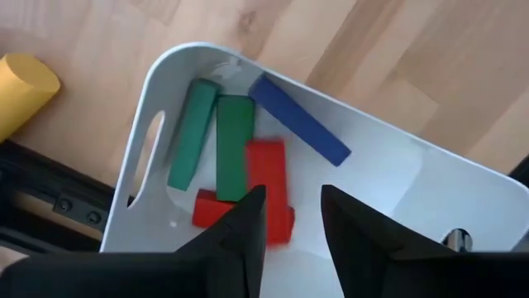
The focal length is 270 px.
1. Would a gripper starting at the left edge of the image have more or less risk of hitting the white tray at <388, 165> than one at the right edge?
less
2. Ranking the objects by how close they appear to the image's bottom edge, closest first, does the red block at <266, 165> rank above the blue bar?
yes
